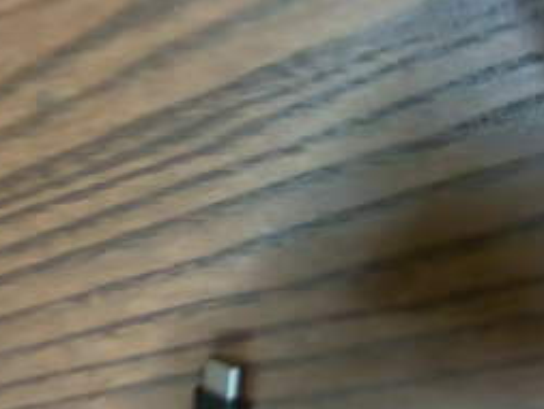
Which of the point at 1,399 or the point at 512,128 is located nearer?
the point at 512,128

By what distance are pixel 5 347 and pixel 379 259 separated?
88mm

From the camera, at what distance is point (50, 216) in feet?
0.50

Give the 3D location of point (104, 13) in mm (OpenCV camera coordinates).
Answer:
(-36, -41, 149)

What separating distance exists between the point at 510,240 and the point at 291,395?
50mm

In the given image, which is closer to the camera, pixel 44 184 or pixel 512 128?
pixel 512 128

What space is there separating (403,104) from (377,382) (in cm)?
5.2

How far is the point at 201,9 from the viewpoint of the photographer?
0.470ft

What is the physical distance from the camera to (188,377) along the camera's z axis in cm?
14.5

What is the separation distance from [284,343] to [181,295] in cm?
2.4

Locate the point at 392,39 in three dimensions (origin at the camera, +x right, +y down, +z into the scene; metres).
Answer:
(0.021, -0.030, 0.135)

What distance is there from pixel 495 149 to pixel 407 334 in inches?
1.45

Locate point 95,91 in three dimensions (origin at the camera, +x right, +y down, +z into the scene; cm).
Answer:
(-3.8, -2.5, 15.0)

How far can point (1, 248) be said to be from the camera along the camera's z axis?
0.512ft

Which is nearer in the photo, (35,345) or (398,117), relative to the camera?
(398,117)

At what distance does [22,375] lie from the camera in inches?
6.12

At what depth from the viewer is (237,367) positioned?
142 millimetres

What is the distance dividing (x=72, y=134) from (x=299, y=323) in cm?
6.4

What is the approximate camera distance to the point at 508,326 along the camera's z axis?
0.13 metres

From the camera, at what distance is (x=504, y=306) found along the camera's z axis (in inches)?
5.14

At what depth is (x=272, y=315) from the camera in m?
0.14
